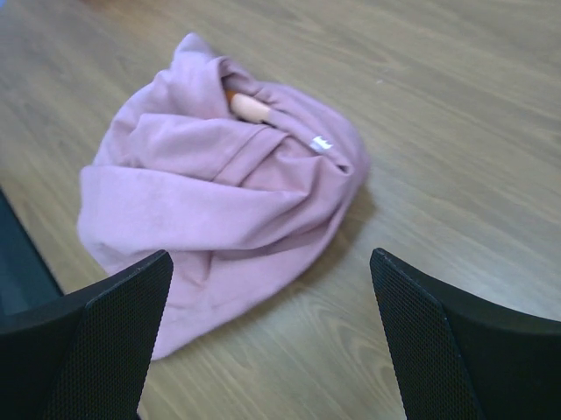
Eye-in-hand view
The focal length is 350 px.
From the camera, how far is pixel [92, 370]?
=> Roughly 3.5 inches from the viewpoint.
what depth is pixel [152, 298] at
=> 5.0 inches from the camera.
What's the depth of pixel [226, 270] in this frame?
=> Pixel [226, 270] sits about 11.4 inches away.
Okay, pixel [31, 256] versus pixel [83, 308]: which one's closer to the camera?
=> The closer one is pixel [83, 308].
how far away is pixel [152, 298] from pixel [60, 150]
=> Close to 16.5 inches.
